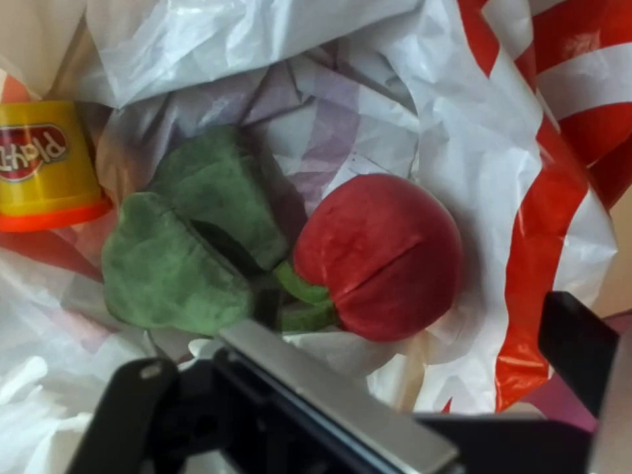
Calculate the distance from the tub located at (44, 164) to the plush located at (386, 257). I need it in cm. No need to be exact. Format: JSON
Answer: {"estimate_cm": 16}
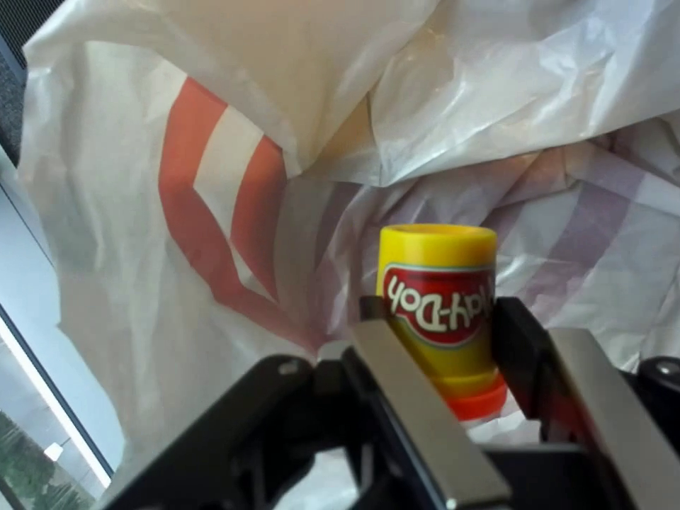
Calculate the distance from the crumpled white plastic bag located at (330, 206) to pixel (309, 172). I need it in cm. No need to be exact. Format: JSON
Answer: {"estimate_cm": 2}
